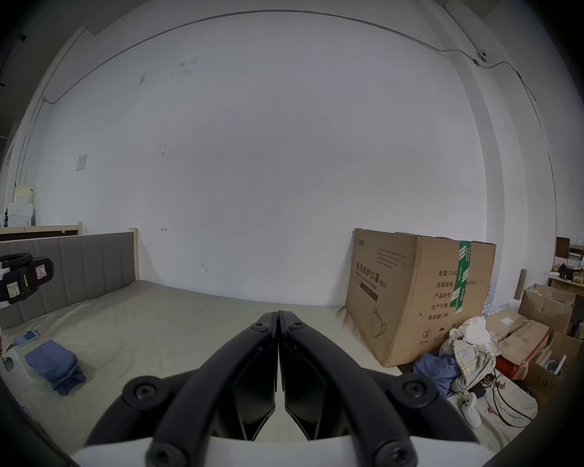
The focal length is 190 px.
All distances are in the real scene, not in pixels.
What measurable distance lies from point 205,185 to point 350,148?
0.96 m

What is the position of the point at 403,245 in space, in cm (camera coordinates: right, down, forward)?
(39.2, 4.4, 59.3)

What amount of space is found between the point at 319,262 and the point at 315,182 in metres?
0.49

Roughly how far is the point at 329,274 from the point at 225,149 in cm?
103.3

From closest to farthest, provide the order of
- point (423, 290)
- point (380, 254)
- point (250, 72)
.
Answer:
1. point (423, 290)
2. point (380, 254)
3. point (250, 72)

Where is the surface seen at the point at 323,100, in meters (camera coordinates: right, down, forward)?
(0.227, -0.906, 1.079)

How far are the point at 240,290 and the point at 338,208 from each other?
79.9 centimetres

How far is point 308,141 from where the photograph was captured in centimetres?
109.7

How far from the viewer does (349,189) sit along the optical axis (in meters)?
1.12

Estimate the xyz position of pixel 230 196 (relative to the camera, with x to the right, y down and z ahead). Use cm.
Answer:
(-37.7, -23.1, 111.0)

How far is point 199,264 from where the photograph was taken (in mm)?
1127

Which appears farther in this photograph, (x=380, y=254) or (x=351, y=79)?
(x=351, y=79)

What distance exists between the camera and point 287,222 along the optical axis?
1.13 m

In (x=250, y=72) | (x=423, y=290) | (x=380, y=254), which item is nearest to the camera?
(x=423, y=290)

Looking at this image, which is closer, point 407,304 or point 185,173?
point 407,304

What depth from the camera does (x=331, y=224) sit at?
44.53 inches

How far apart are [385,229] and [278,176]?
2.496 feet

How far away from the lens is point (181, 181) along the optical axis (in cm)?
109.6

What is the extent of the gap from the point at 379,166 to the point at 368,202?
0.848 ft

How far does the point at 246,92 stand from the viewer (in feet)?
3.50

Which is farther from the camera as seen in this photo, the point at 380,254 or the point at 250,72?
the point at 250,72

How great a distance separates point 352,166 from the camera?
1109 millimetres

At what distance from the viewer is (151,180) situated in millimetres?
1088
